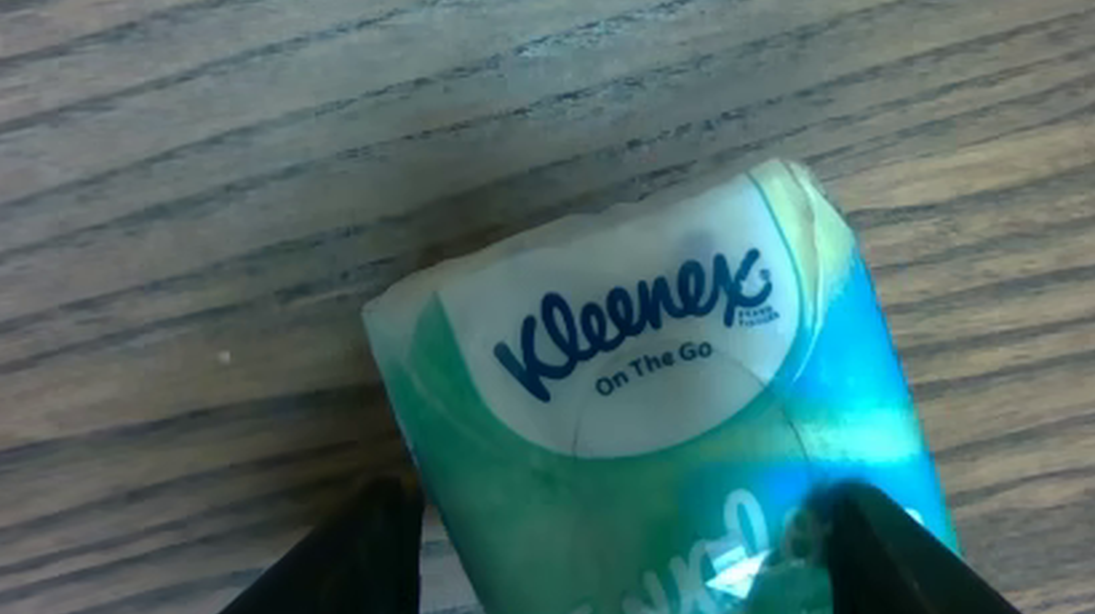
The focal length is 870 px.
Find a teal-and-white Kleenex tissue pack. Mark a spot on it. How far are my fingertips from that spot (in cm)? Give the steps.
Where the fingertips would meet: at (647, 530), depth ≈ 9.5 cm
Teal-and-white Kleenex tissue pack: at (636, 361), depth ≈ 8.4 cm
Forward = object depth − fingertip depth = 8.4 − 9.5 = -1.1 cm
Right of the fingertips ≈ -0.1 cm
Down from the fingertips ≈ -2.0 cm
Total distance = √(forward² + right² + down²) = √((-1.1)² + (-0.1)² + (-2.0)²) = 2.3 cm
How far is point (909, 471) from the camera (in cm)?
9.3
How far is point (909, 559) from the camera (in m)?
0.075
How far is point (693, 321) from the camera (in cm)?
8.5
